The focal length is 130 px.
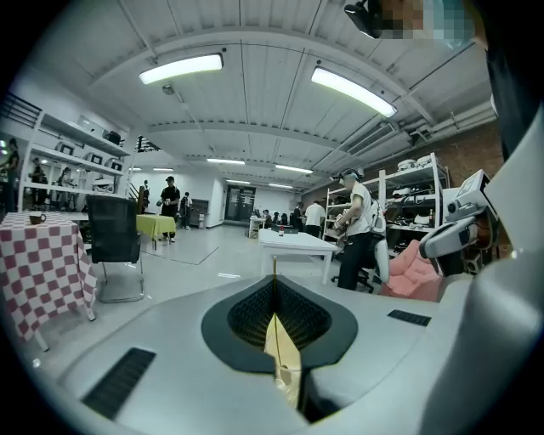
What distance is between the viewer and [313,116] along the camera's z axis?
2133 mm

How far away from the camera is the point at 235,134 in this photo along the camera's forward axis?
118.30 inches

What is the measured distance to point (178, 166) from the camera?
4.551m

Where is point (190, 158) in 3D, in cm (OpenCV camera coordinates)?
(-320.1, -218.0, 426.9)

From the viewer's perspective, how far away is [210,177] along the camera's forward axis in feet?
15.746

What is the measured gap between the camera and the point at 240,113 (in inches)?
86.98

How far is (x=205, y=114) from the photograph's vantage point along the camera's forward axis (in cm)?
216.8

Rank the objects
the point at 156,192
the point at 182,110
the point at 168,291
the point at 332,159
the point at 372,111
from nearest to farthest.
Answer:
the point at 168,291 → the point at 372,111 → the point at 182,110 → the point at 332,159 → the point at 156,192

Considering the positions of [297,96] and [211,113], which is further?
[211,113]

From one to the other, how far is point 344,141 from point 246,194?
12.574 feet

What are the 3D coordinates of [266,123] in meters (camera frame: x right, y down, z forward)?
(-0.151, -2.040, 2.530)

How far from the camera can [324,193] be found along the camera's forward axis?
4.860 metres

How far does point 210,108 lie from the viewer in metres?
2.002

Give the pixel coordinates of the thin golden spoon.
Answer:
[274,265]

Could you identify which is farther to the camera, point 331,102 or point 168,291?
point 331,102

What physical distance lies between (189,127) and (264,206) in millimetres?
3611

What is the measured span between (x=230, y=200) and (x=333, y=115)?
439.2 centimetres

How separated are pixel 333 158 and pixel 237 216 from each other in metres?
4.102
